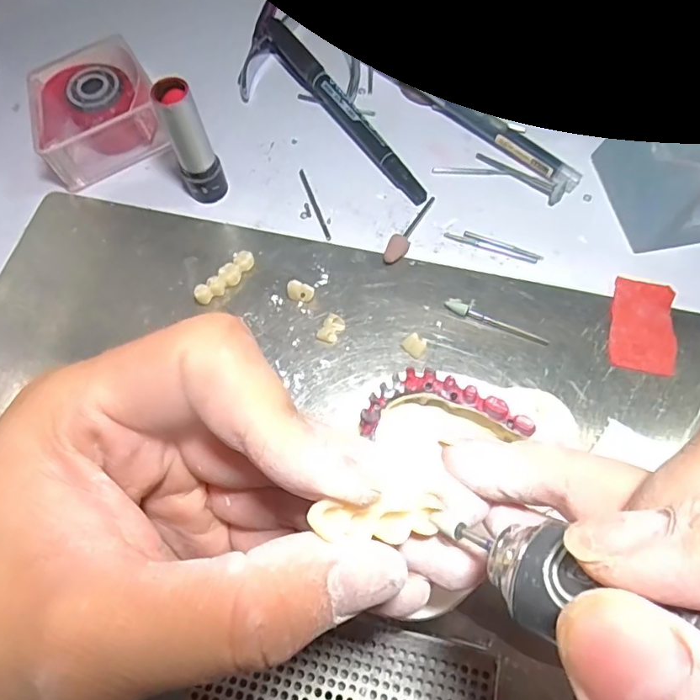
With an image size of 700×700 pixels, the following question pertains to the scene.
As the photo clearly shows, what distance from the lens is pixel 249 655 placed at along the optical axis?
0.093m

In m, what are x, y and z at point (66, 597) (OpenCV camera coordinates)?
(-0.054, 0.047, 0.098)

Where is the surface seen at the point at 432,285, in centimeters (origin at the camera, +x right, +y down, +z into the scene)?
(3.8, -3.0, 23.8)

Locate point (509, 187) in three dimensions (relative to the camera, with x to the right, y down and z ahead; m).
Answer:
(0.079, -0.081, 0.259)

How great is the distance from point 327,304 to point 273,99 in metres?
0.132

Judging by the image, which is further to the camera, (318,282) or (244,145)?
(244,145)

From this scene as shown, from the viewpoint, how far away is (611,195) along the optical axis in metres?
0.253

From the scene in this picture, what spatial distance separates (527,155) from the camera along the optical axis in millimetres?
257

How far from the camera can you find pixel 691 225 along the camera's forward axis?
0.237 meters

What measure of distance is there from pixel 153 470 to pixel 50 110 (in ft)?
0.717

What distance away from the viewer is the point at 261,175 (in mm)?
266

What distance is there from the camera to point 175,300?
239mm

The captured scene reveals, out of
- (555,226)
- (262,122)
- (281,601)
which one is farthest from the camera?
(262,122)

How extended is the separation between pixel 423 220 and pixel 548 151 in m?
0.070

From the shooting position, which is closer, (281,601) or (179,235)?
(281,601)

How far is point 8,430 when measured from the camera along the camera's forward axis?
11.5cm

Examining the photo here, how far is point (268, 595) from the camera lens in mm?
95

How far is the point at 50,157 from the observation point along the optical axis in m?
0.246

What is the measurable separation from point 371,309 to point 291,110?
0.129m

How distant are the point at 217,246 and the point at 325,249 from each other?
0.170ft

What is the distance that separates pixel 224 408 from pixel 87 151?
0.231m

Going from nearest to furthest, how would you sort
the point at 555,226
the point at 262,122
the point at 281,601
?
the point at 281,601
the point at 555,226
the point at 262,122

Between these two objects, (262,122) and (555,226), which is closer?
(555,226)
